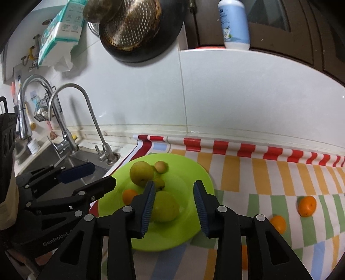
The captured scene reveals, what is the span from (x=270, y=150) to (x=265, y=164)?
0.117 feet

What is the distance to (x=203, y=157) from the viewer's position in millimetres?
318

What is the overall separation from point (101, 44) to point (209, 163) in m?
0.450

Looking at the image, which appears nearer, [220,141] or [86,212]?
[86,212]

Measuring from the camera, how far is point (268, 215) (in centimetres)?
16.6

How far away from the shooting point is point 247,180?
0.789 feet

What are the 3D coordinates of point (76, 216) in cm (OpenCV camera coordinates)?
(-7.2, 5.1, 6.8)

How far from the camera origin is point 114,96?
35.5 cm

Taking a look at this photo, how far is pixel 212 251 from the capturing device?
0.470ft

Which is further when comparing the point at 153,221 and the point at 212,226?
the point at 153,221

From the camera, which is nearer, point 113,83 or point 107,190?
point 107,190

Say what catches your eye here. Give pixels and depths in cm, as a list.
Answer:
- small brown fruit (161,166): 27.7 cm
- large green fruit (164,206): 17.5 cm
- big yellow-green fruit (141,173): 24.0 cm
- lime-green plate (194,170): 26.6 cm

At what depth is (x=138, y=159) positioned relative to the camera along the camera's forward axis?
1.023ft

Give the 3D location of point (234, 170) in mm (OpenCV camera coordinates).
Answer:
(131, 49, 270)

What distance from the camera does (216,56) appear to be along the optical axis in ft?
0.695

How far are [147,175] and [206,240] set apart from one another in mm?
154

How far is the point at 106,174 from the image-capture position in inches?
12.29

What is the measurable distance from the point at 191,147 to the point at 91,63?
41.7 cm
